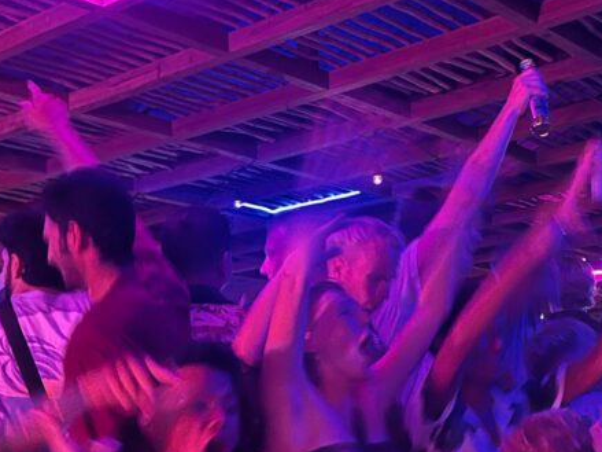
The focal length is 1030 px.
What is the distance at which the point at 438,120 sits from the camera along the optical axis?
6.78 metres

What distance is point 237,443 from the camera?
2114 mm

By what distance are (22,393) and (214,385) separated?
0.68m

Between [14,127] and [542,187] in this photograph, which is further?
[542,187]

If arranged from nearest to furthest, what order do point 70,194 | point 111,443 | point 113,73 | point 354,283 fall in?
point 111,443, point 70,194, point 354,283, point 113,73

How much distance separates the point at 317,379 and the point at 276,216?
23.4ft

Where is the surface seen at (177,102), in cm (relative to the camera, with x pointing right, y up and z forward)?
(-78, 78, 675)

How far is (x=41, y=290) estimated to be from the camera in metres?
2.62

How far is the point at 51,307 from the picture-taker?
254cm

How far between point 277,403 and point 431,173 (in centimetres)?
628

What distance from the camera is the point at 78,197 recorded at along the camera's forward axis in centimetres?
229

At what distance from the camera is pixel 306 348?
2.36 meters

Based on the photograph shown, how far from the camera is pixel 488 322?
2.47 meters

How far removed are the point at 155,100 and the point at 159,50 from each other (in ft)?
3.04

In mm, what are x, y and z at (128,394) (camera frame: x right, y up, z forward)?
(-337, -331, 2043)

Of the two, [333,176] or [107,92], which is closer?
[107,92]

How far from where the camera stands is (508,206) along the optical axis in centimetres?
890

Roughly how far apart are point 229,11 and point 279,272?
10.7ft

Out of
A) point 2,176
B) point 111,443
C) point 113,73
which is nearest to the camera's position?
point 111,443

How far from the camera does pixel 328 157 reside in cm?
808

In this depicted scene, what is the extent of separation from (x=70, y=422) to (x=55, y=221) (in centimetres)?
49

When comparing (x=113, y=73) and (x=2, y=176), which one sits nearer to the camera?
(x=113, y=73)

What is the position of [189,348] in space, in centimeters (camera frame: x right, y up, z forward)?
(-22, -25, 209)
